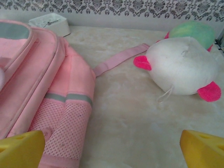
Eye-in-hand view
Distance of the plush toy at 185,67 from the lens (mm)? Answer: 211 mm.
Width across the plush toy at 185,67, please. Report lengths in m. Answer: Somewhere near 0.134 m.
